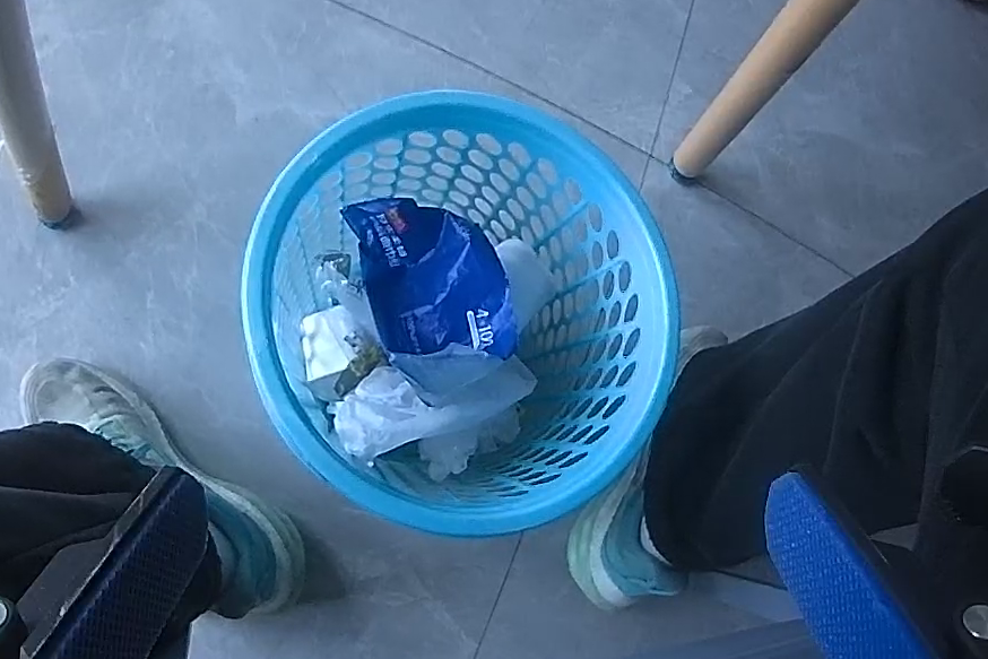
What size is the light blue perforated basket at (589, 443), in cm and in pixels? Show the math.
Physical size ≈ 27.0 cm
Edges: (415, 94), (506, 534)
Size in the image = √((506 - 415)² + (534 - 94)²) = 449 px
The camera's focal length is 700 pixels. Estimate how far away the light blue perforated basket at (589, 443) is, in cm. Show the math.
Distance from the camera = focal length · physical size / size in the image = 700 · 27.0 / 449 = 42.1 cm
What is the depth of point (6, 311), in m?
0.541
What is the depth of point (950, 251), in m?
0.301
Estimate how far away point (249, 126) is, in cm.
65.2
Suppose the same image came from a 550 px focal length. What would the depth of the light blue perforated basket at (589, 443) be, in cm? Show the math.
Distance from the camera = focal length · physical size / size in the image = 550 · 27.0 / 449 = 33.1 cm
